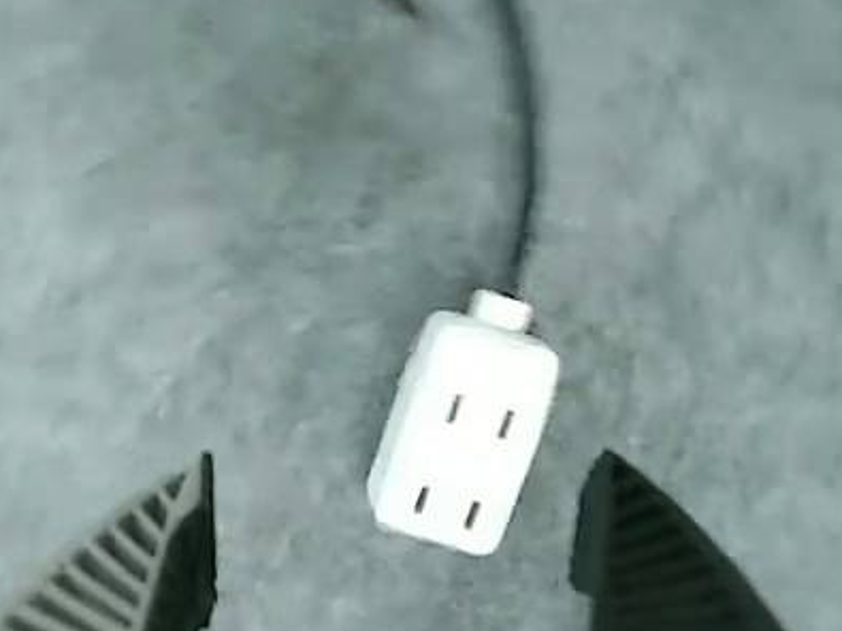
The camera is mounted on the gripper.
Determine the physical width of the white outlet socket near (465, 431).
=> around 3.1 centimeters
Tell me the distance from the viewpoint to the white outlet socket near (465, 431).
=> around 19.4 centimeters
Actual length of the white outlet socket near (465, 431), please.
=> around 5.3 centimeters
